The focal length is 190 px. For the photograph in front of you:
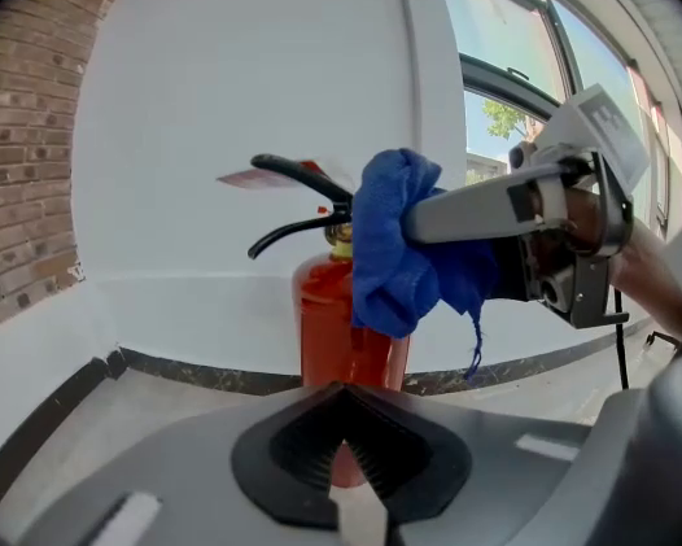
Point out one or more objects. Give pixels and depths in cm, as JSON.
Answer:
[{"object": "cloth", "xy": [398, 250], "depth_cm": 10.9}]

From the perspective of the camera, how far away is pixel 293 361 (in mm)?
422

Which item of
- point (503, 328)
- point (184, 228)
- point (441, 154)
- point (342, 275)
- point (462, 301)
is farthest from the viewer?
point (503, 328)

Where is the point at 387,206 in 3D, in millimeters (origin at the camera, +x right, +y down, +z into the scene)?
(26, -38, 108)

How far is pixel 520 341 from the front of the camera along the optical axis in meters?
0.419

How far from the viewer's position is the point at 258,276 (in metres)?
0.375

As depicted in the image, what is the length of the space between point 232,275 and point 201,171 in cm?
22.3

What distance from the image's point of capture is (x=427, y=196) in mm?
114

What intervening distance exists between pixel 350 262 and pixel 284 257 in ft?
0.787

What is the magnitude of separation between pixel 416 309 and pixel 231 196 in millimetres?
383

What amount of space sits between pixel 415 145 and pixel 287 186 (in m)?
0.243

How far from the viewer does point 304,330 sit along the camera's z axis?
0.546ft

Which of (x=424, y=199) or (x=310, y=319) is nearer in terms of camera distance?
(x=424, y=199)

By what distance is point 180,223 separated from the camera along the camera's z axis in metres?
0.350

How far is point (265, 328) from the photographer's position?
40.1 centimetres

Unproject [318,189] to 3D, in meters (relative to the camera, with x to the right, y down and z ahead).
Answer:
(-0.018, -0.065, 0.148)

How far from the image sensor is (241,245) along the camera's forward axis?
36.5 centimetres

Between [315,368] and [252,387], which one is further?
[252,387]
